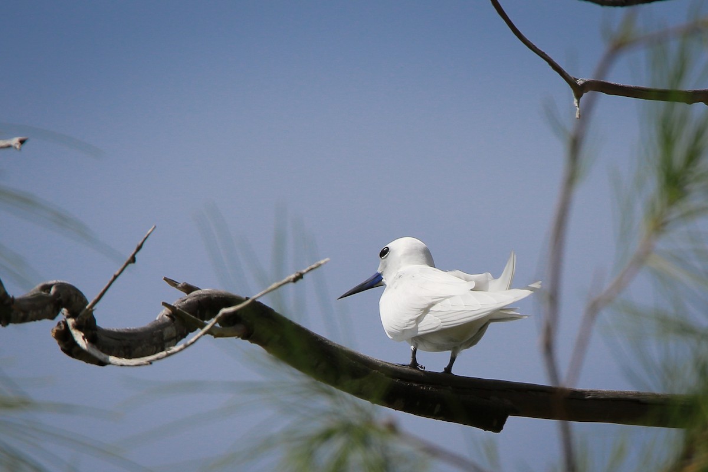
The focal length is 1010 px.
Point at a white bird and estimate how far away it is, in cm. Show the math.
Position in the image: (438, 301)
Endpoints: (343, 294), (524, 316)
Apparent span = sqrt((524 - 343)^2 + (316 - 294)^2) = 182 px
Physical span ≈ 20.0 cm
Distance from the camera = focal length * physical span / apparent span = 1010 * 20.0 / 182 = 111.0 cm
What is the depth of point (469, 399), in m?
0.939
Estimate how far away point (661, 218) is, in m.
0.770
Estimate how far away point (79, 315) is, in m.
0.725
